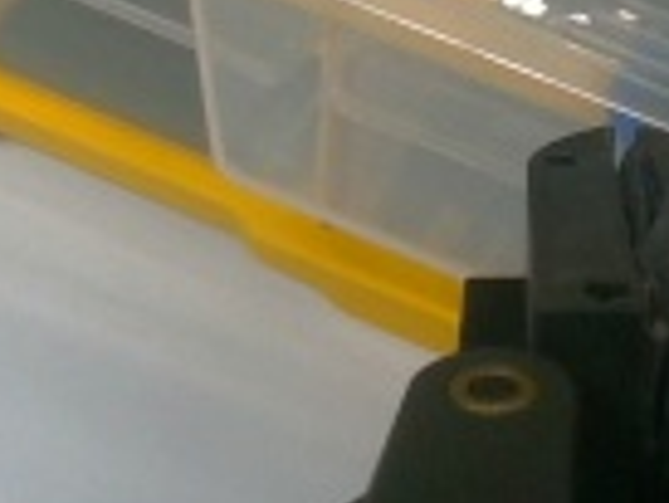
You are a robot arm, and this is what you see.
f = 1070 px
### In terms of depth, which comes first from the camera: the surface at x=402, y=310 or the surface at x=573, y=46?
surface at x=573, y=46

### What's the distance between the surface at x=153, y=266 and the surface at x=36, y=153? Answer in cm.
5.1

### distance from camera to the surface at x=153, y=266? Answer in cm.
30.3

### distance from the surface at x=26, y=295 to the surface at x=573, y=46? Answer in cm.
22.5

